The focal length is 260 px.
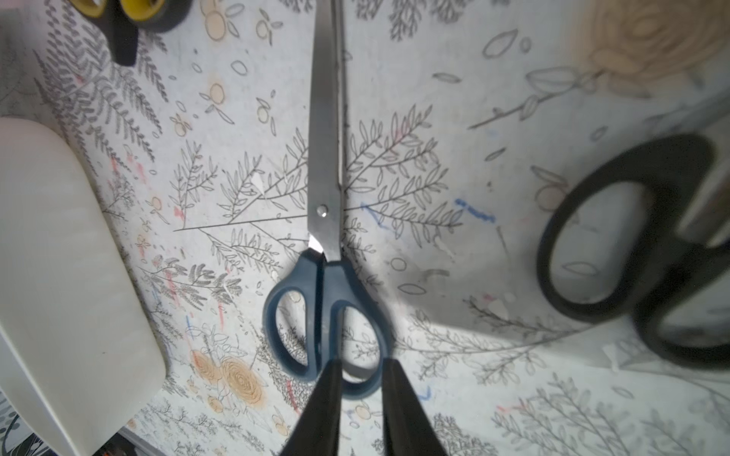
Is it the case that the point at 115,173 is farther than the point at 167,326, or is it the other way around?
the point at 167,326

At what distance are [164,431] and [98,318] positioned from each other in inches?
7.88

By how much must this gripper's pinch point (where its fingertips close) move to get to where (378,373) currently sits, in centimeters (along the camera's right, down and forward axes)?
(0.7, 1.4, 2.7)

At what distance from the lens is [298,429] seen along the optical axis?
0.204 ft

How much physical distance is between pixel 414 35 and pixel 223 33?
80mm

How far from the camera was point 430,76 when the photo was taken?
8.1 cm

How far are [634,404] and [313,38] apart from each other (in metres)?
0.16

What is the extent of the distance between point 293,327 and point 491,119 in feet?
0.43

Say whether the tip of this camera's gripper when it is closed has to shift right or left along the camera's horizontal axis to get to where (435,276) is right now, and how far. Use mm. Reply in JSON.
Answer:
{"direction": "right", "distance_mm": 28}

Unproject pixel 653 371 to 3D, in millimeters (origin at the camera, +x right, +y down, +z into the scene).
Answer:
(93, 42, 81)

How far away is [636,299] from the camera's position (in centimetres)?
7.3

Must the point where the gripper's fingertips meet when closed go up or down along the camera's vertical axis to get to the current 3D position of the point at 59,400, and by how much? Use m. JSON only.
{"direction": "down", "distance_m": 0.048}

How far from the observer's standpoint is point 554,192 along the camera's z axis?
0.252 feet

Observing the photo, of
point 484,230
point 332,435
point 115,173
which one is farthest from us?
point 115,173

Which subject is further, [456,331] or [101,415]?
[101,415]

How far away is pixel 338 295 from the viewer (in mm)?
110

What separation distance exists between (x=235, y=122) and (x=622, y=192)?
0.14 m

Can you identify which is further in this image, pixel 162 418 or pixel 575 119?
pixel 162 418

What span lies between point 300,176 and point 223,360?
6.07 inches

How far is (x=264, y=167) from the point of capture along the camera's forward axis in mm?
118

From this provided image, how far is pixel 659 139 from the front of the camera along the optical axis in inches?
2.48

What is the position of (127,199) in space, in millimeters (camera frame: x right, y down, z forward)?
(-159, -18, 173)

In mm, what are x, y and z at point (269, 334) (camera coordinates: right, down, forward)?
(-48, 52, 134)

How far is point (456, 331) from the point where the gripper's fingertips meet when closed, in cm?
4.1

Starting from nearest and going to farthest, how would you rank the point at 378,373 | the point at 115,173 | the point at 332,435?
1. the point at 332,435
2. the point at 378,373
3. the point at 115,173

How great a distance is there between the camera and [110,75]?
0.14 metres

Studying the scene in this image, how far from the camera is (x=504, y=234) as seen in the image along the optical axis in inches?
3.39
